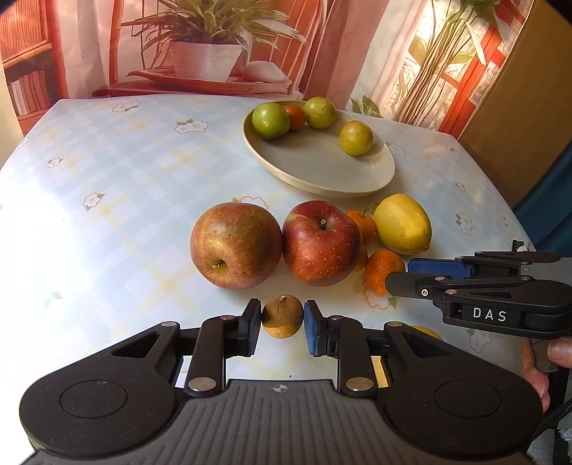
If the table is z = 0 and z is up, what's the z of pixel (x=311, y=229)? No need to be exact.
around 53 mm

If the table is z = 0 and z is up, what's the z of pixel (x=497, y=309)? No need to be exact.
around 111 mm

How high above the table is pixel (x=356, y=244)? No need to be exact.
around 50 mm

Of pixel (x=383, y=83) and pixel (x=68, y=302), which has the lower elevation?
pixel (x=68, y=302)

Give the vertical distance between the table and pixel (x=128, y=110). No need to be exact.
around 0 mm

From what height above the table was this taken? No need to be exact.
around 193 mm

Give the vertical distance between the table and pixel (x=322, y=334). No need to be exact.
around 85 mm

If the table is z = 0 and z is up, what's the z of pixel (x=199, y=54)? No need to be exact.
around 38 mm

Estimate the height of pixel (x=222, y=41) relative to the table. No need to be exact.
around 69 mm

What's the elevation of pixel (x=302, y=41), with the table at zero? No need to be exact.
around 88 mm

